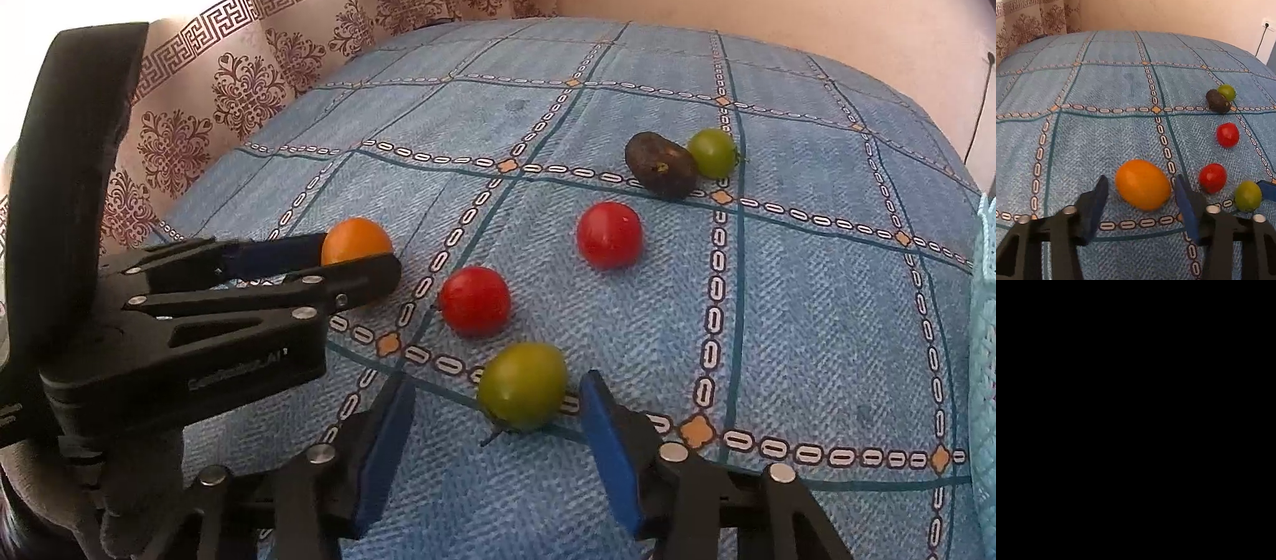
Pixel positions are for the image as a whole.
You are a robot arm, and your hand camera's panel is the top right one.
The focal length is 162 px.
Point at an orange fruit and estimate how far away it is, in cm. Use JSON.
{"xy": [1143, 184], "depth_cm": 10.7}
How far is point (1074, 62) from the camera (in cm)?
26.0
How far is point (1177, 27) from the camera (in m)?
0.973
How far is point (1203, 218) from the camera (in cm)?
7.2
